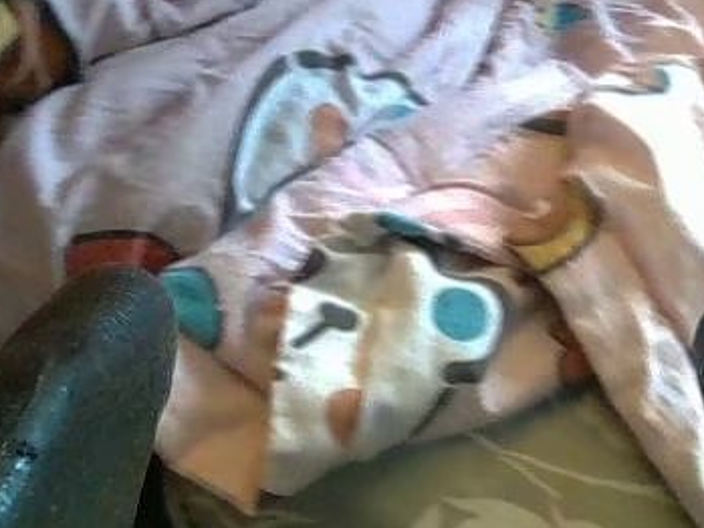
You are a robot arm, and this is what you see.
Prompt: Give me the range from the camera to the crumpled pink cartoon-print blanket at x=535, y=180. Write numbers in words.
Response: forty-four centimetres

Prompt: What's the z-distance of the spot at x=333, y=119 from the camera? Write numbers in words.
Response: forty-five centimetres

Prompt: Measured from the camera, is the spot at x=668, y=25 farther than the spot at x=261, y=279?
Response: yep

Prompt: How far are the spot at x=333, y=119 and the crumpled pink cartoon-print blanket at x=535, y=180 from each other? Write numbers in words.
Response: twelve centimetres

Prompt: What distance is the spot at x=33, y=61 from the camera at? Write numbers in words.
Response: forty centimetres

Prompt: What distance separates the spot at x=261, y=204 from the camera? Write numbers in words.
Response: forty-one centimetres

